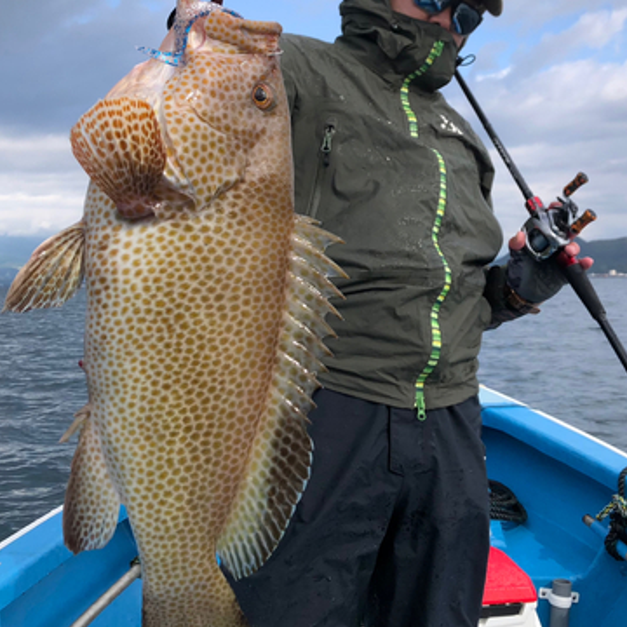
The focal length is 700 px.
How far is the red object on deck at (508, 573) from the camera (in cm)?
355.9
